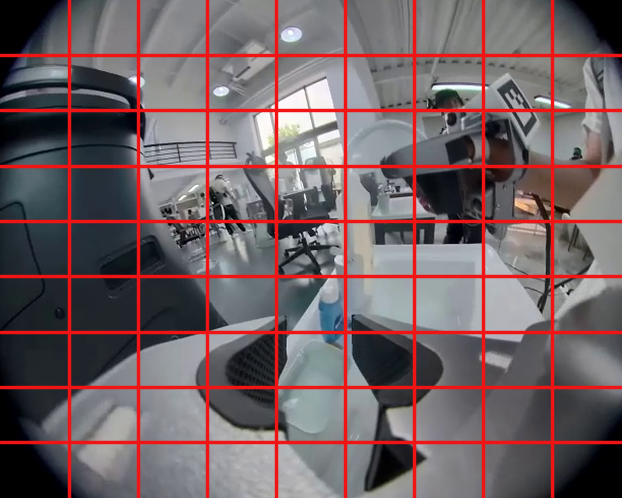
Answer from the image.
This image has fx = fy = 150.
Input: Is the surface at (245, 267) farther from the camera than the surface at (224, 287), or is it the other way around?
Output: The surface at (245, 267).
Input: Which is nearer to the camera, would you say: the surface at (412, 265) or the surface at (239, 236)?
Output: The surface at (412, 265).
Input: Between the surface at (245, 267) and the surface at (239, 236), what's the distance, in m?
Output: 1.93 metres.
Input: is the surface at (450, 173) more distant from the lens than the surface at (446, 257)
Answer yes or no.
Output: No.
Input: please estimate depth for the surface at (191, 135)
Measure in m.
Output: 3.66 metres.
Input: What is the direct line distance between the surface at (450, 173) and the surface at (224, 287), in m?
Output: 1.96 metres.
